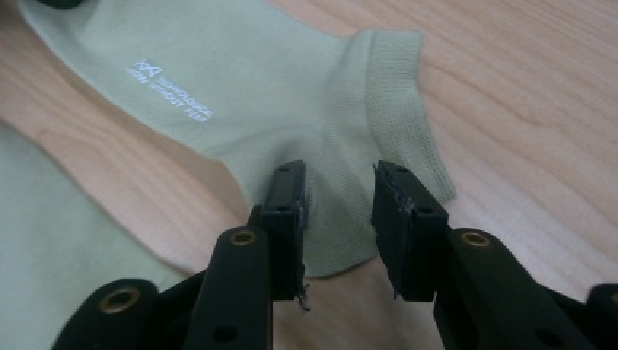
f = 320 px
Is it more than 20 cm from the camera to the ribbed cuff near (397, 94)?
no

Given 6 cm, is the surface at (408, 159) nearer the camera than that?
no

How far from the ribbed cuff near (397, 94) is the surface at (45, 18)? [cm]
about 15.4 cm

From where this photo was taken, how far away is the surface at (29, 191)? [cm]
about 11.1 cm

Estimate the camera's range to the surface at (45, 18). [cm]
about 13.8 cm

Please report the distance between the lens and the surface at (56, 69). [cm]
about 13.2 cm

